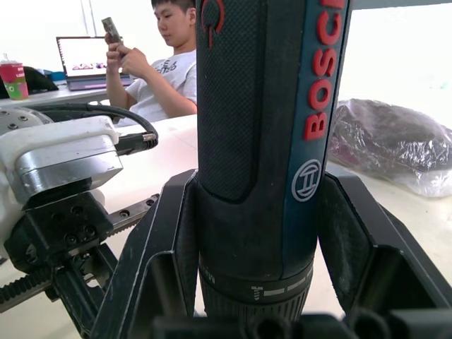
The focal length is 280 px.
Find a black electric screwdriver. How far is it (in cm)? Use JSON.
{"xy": [270, 58], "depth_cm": 5.7}
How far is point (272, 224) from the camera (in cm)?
7.1
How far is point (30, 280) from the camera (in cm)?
13.2
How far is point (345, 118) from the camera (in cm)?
45.8
